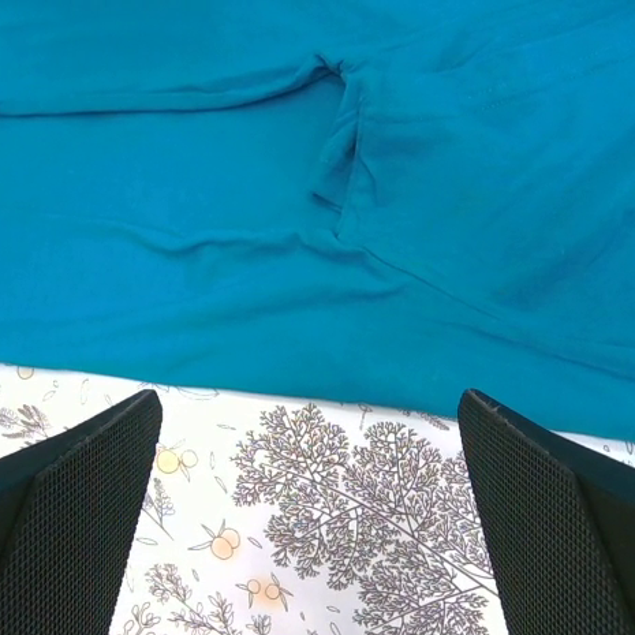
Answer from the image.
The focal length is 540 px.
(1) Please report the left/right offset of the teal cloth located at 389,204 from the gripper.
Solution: Estimate: 0.035 meters to the right.
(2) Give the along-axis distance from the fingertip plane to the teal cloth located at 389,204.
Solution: The teal cloth located at 389,204: 0.119 meters.
